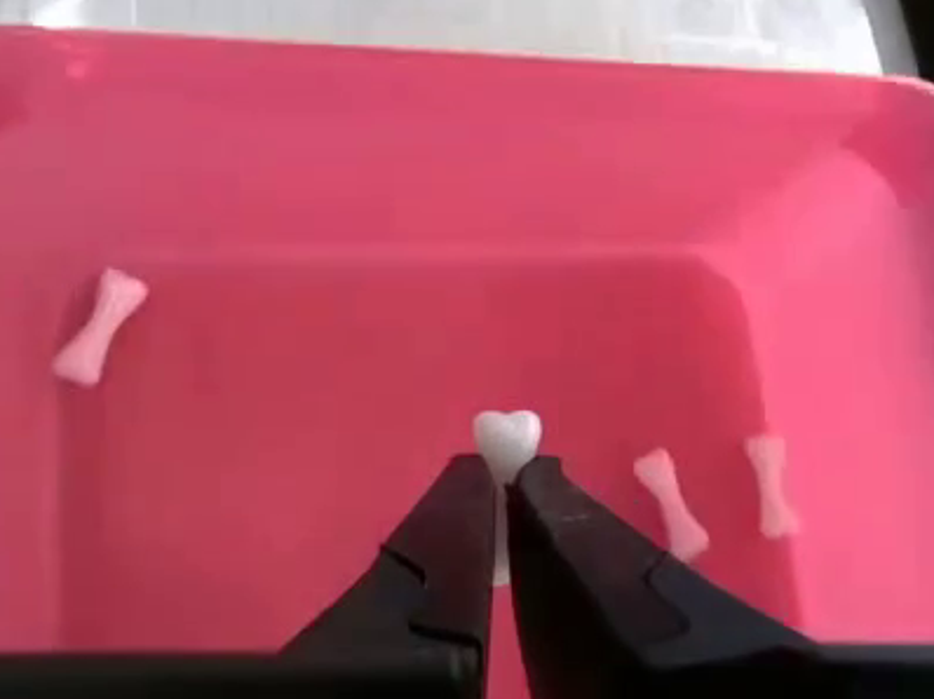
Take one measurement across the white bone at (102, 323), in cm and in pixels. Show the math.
True size ≈ 2.5 cm
Edges: (71, 380), (129, 275)
Apparent size = sqrt((129 - 71)^2 + (380 - 275)^2) = 120 px
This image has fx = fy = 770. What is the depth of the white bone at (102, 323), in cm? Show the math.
Distance = focal length * true size / apparent size = 770 * 2.5 / 120 = 16.0 cm
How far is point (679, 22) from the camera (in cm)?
22.1
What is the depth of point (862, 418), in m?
0.17
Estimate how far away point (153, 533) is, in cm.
15.6
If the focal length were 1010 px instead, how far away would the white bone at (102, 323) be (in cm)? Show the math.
Distance = focal length * true size / apparent size = 1010 * 2.5 / 120 = 21.0 cm
